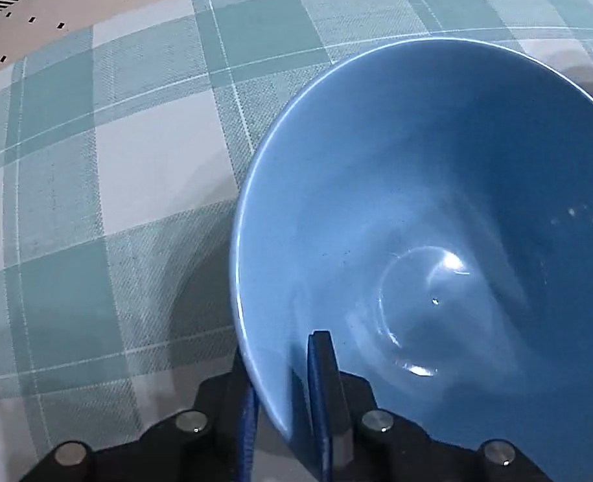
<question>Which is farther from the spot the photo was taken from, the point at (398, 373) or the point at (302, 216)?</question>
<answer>point at (398, 373)</answer>
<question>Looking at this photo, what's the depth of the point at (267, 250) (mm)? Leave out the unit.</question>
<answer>115</answer>
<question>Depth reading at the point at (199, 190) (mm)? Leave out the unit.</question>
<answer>203</answer>
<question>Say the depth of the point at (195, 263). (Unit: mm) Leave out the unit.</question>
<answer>192</answer>
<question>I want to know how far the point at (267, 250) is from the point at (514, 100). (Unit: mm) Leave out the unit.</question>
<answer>118</answer>
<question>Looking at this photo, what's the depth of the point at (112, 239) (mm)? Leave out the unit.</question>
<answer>195</answer>
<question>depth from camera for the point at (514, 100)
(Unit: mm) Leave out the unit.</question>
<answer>139</answer>
